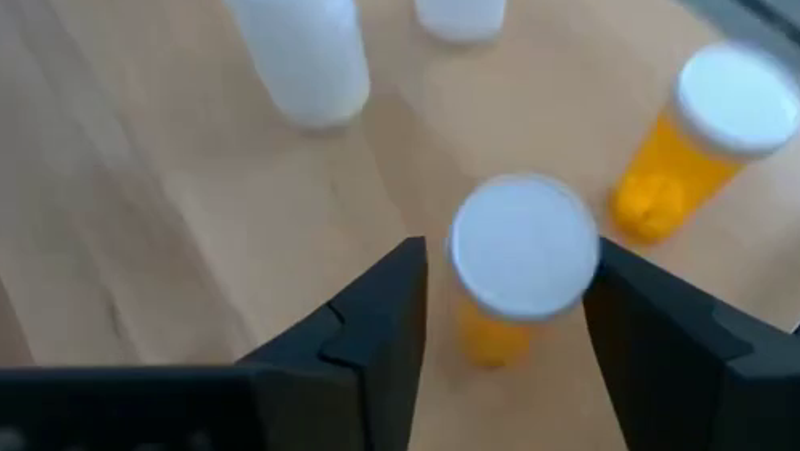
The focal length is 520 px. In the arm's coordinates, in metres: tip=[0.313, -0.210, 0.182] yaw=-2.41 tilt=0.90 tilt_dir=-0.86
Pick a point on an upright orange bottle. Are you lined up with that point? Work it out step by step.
Upright orange bottle: pixel (520, 264)
Where the gripper would land, going straight down: (513, 256)
Error right in the image ~ -0.002 m
Error up in the image ~ -0.008 m
Image right, in the arm's axes = (cos(yaw), sin(yaw)) = (cos(-2.41), sin(-2.41)) = (-0.744, -0.668)
Image up, in the arm's axes = (-sin(yaw), cos(yaw)) = (0.668, -0.744)
Move = error right * image right + error up * image up = -0.002 * (-0.744, -0.668) + (-0.008) * (0.668, -0.744) = (-0.004, 0.007) m
New position = tip + move = (0.313, -0.210) + (-0.004, 0.007) = (0.309, -0.203) m
Length of the move = sqrt((-0.004)**2 + 0.007**2) = 0.008 m
Lined up (within 0.02 m)? 0.008 < 0.02, so yes
